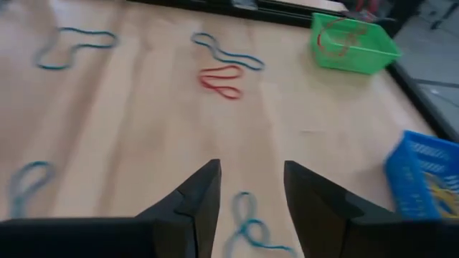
Tell me which way the green basket located at column 374, row 52 should move sideways to be centred in the frame.
left
Quick one: is the green basket located at column 374, row 52 farther from the lens than the blue basket located at column 412, row 162, or closer?
farther
Is the green basket located at column 374, row 52 thinner than 100 mm across? (yes/no)
no
